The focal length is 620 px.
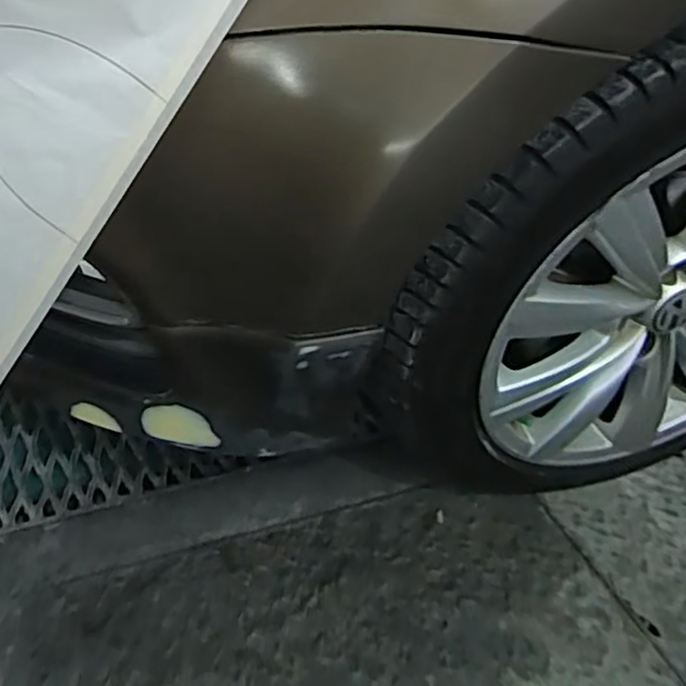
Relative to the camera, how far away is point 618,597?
2.650 ft

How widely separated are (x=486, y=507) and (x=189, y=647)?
1.242 feet

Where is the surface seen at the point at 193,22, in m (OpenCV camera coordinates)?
(-0.096, -0.211, 0.359)

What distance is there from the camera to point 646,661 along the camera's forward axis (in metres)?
0.764

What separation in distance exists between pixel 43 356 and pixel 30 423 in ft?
0.809

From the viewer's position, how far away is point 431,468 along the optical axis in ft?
2.879

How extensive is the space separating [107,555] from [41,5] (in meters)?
0.595

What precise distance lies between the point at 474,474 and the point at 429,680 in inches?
9.59

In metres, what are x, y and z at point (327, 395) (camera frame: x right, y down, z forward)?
(-0.023, 0.039, 0.589)

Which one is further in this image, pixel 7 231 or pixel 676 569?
pixel 676 569

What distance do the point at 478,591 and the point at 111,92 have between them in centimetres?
64.4

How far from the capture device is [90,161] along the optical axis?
38.0 centimetres

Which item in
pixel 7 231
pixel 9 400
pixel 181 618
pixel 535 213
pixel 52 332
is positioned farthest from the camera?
pixel 9 400

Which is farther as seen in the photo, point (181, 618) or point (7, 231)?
point (181, 618)

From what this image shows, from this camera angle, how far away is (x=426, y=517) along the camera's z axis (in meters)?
0.831

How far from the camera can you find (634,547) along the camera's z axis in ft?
2.835

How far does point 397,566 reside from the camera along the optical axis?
0.781m

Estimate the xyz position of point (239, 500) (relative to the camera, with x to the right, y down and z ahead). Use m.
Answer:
(-0.138, 0.178, 0.797)

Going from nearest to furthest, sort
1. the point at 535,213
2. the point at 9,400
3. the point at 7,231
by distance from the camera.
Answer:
1. the point at 7,231
2. the point at 535,213
3. the point at 9,400

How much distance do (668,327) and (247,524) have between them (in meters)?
0.491

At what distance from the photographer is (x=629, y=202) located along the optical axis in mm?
545

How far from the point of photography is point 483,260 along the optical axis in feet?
1.769
